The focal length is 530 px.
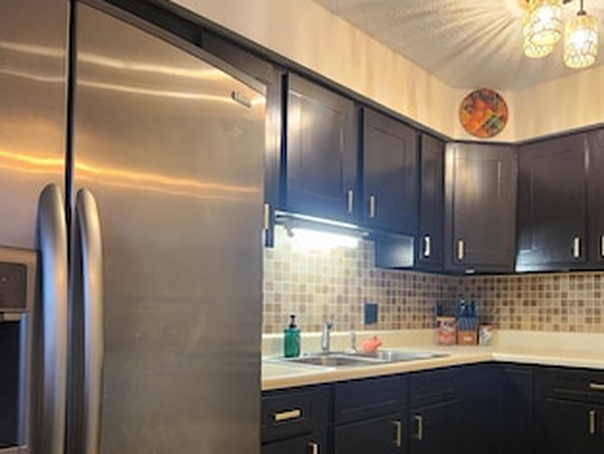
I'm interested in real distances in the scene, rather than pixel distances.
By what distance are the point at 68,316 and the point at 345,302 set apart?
1.95 meters

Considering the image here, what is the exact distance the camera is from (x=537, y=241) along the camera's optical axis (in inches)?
115

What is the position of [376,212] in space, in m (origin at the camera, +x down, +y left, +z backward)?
(-0.06, -0.39, -2.68)

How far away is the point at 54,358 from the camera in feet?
3.47

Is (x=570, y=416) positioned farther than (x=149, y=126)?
Yes

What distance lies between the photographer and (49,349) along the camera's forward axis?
106 cm

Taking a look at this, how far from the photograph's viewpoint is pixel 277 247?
8.67 feet

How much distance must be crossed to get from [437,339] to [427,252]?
707 millimetres

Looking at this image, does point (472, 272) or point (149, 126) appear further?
point (472, 272)

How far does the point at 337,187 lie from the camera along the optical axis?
8.20 feet

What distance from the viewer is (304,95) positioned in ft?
7.98

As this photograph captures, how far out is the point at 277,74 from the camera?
92.4 inches

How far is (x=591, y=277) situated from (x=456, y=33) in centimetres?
158

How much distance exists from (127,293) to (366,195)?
1.60m

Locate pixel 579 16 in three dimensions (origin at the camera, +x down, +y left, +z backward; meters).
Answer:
(-0.80, -1.08, -2.01)

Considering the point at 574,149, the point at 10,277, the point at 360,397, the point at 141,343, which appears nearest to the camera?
the point at 10,277

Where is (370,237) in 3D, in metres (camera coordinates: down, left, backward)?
(0.07, -0.40, -2.93)

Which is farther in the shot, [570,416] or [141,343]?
[570,416]

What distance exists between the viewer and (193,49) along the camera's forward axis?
1464mm

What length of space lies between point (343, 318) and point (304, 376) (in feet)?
3.43

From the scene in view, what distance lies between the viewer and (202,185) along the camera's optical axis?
4.64 ft

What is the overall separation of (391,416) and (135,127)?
1.51 m

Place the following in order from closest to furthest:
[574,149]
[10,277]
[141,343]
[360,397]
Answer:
[10,277]
[141,343]
[360,397]
[574,149]
